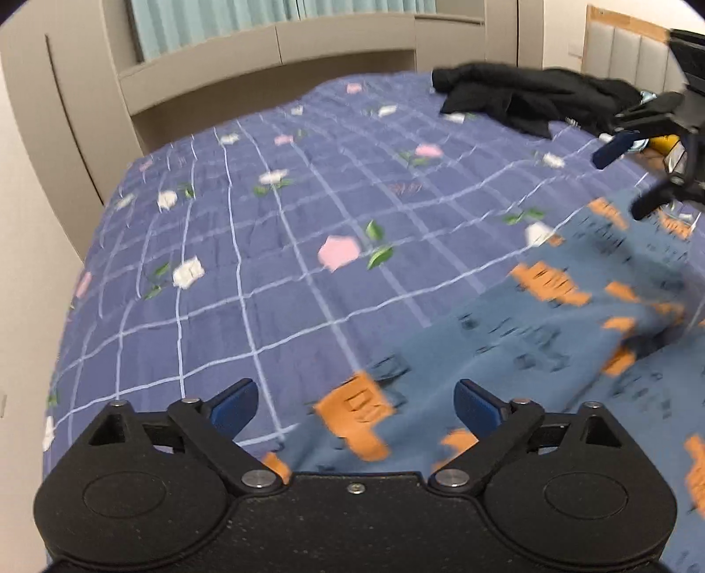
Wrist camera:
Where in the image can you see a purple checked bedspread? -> (265,265)
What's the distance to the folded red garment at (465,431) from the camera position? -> No folded red garment in view, so I can't say.
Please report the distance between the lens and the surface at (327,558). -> Approx. 4.1 cm.
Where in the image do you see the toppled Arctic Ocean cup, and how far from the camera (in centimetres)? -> I don't see the toppled Arctic Ocean cup anywhere in the frame.
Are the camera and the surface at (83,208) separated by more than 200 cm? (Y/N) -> N.
